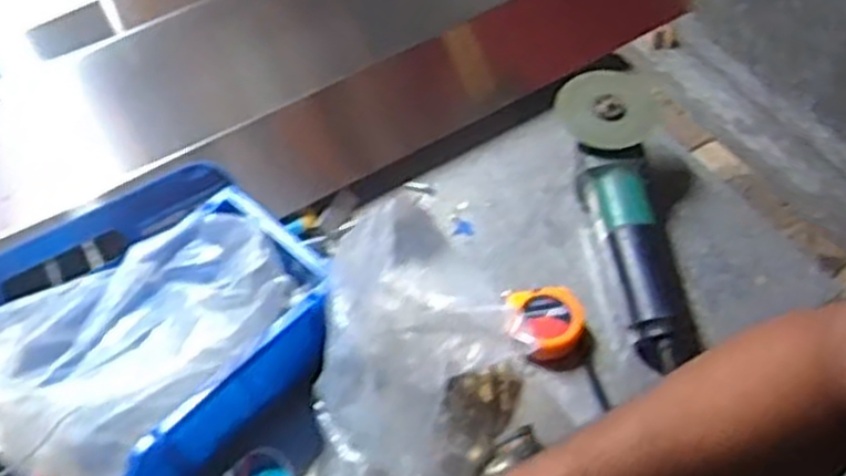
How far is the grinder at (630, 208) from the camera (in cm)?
87.4
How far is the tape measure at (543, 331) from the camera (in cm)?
83.4
